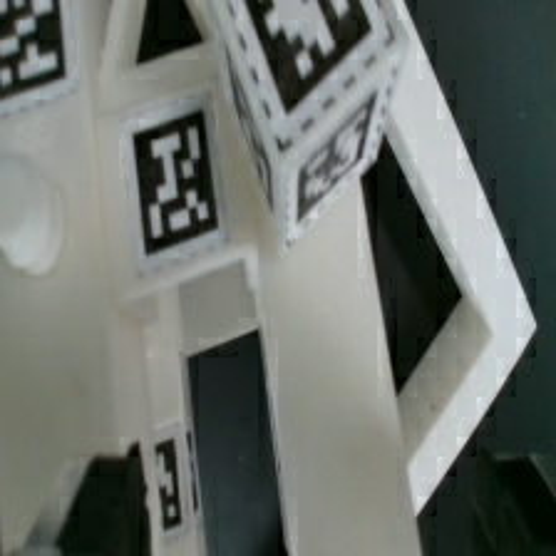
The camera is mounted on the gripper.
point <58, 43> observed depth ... 0.11 m
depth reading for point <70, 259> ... 0.10 m
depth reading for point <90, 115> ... 0.11 m
